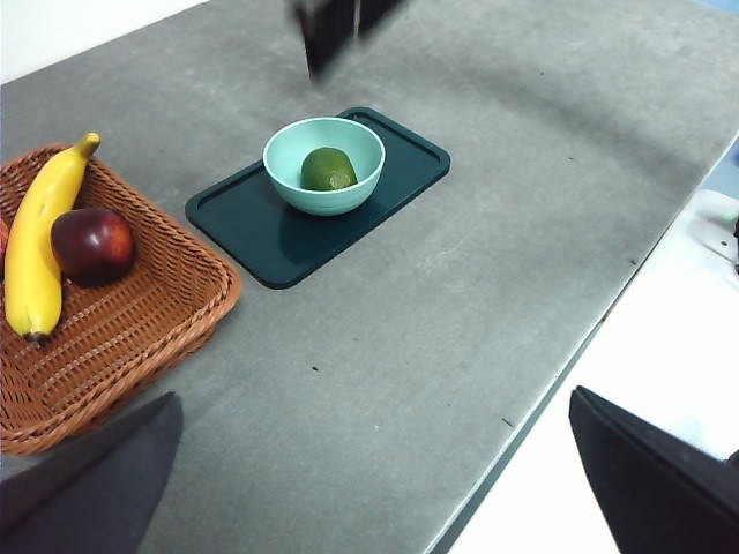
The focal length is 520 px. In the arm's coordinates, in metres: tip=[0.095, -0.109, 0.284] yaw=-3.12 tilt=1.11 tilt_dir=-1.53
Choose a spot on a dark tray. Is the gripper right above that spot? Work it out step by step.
Dark tray: pixel (281, 242)
Spot straight below the gripper: below the image
Error right in the image ≈ -0.105 m
Error up in the image ≈ 0.316 m
Image right, in the arm's axes = (cos(yaw), sin(yaw)) = (cos(-3.12), sin(-3.12)) = (-1.000, -0.022)
Image up, in the arm's axes = (-sin(yaw), cos(yaw)) = (0.022, -1.000)
Move = error right * image right + error up * image up = -0.105 * (-1.000, -0.022) + 0.316 * (0.022, -1.000) = (0.112, -0.314) m
Goal = tip + move = (0.095, -0.109) + (0.112, -0.314) = (0.207, -0.423) m
Length of the move = sqrt(0.112^2 + (-0.314)^2) = 0.333 m
Lined up (within 0.02 m)? 0.333 >= 0.02, so no
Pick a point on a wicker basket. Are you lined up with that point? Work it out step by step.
Wicker basket: pixel (127, 329)
Spot straight below the gripper: below the image
Error right in the image ≈ -0.221 m
Error up in the image ≈ 0.210 m
Image right, in the arm's axes = (cos(yaw), sin(yaw)) = (cos(-3.12), sin(-3.12)) = (-1.000, -0.022)
Image up, in the arm's axes = (-sin(yaw), cos(yaw)) = (0.022, -1.000)
Move = error right * image right + error up * image up = -0.221 * (-1.000, -0.022) + 0.210 * (0.022, -1.000) = (0.226, -0.205) m
Goal = tip + move = (0.095, -0.109) + (0.226, -0.205) = (0.321, -0.314) m
Length of the move = sqrt(0.226^2 + (-0.205)^2) = 0.305 m
Lined up (within 0.02 m)? 0.305 >= 0.02, so no
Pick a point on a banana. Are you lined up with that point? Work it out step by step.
Banana: pixel (31, 268)
Spot straight below the gripper: below the image
Error right in the image ≈ -0.294 m
Error up in the image ≈ 0.240 m
Image right, in the arm's axes = (cos(yaw), sin(yaw)) = (cos(-3.12), sin(-3.12)) = (-1.000, -0.022)
Image up, in the arm's axes = (-sin(yaw), cos(yaw)) = (0.022, -1.000)
Move = error right * image right + error up * image up = -0.294 * (-1.000, -0.022) + 0.240 * (0.022, -1.000) = (0.299, -0.234) m
Goal = tip + move = (0.095, -0.109) + (0.299, -0.234) = (0.394, -0.343) m
Length of the move = sqrt(0.299^2 + (-0.234)^2) = 0.380 m
Lined up (within 0.02 m)? 0.380 >= 0.02, so no
